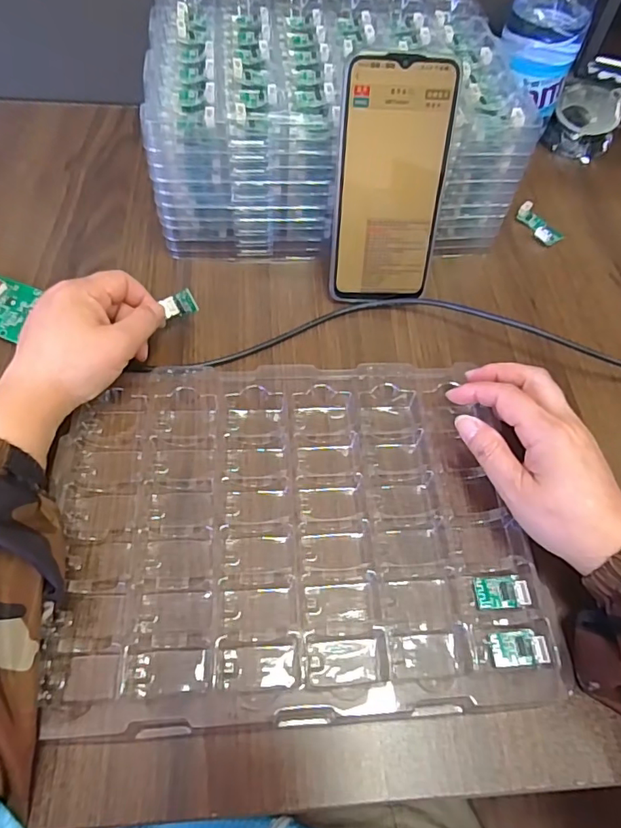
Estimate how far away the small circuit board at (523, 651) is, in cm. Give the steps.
Opposite edges: (489, 651), (547, 646)
Real size ≈ 3.2 cm
Size in pixels = √((547 − 489)² + (651 − 646)²) = 58 px
Focal length ≈ 520 px
Depth = focal length × real size ÷ size in pixels = 520 × 3.2 ÷ 58 = 28.7 cm
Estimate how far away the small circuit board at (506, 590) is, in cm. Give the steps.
Opposite edges: (474, 595), (529, 591)
Real size ≈ 3.2 cm
Size in pixels = √((529 − 474)² + (595 − 591)²) = 55 px
Depth = focal length × real size ÷ size in pixels = 520 × 3.2 ÷ 55 = 30.3 cm
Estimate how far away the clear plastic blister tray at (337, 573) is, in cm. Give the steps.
Opposite edges: (43, 640), (560, 637)
Real size ≈ 31.0 cm
Size in pixels = √((560 − 43)² + (640 − 637)²) = 517 px
Depth = focal length × real size ÷ size in pixels = 520 × 31.0 ÷ 517 = 31.2 cm
